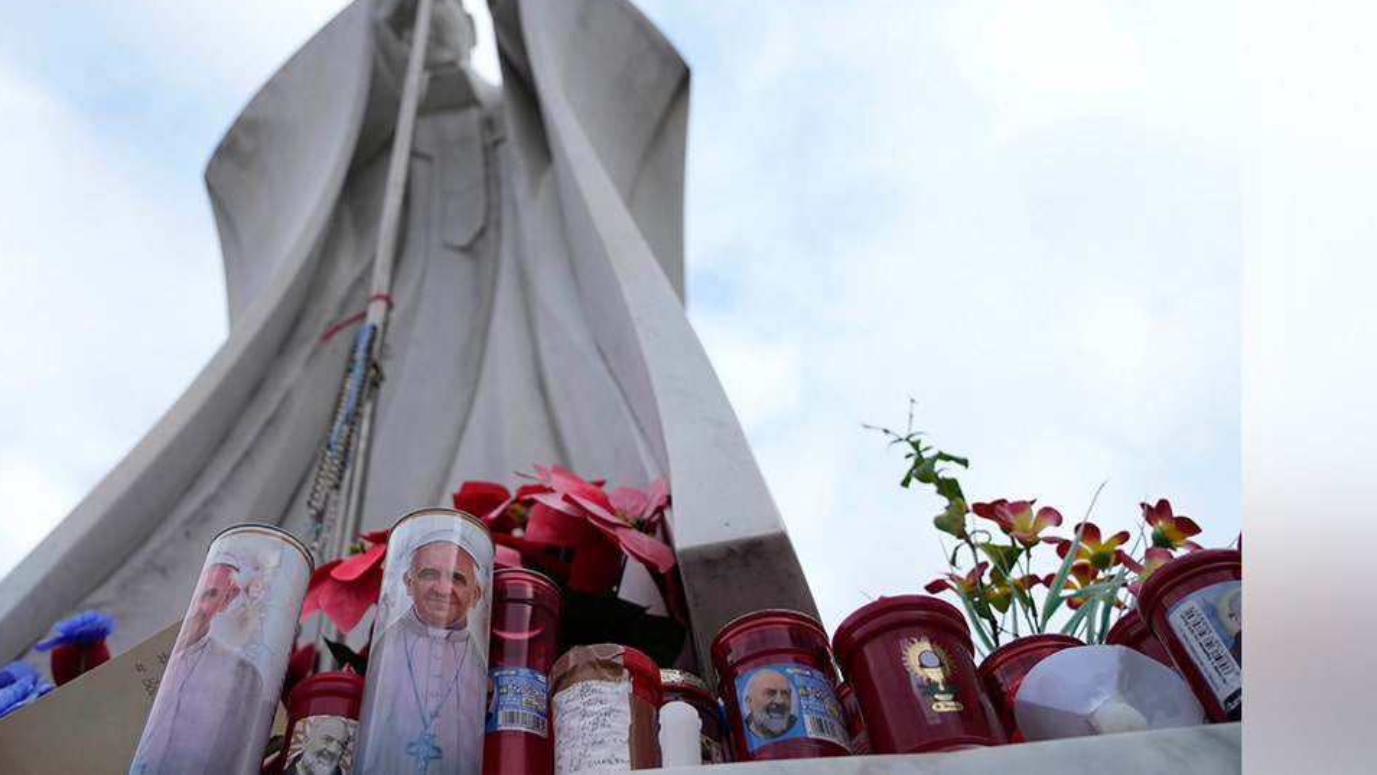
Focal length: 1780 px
Prompt: How wide is the red candle jar at pixel (915,677) from the gripper's point of view?
Response: Roughly 0.076 m.

Prompt: Depth estimate for the red candle jar at pixel (915,677), please.
Response: The depth is 1.035 m.

Prompt: Say the depth of the pink poinsettia flower at pixel (598,526).
Response: Roughly 1.286 m from the viewpoint.

